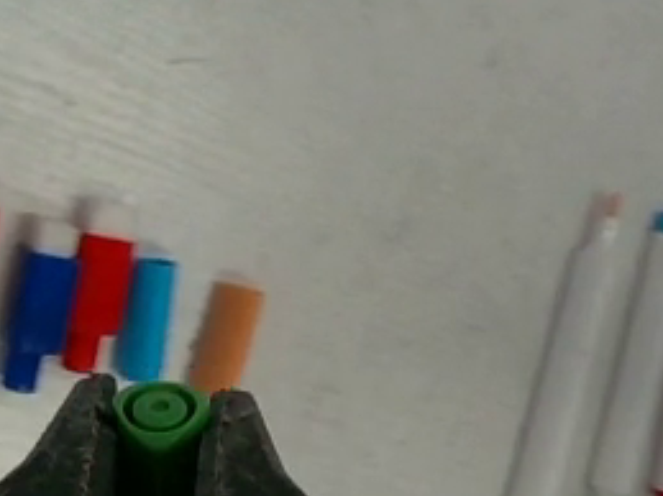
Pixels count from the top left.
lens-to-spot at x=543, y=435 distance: 0.321m
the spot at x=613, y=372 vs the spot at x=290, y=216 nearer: The spot at x=290, y=216
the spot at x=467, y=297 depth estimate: 0.304m
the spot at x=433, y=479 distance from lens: 0.309m
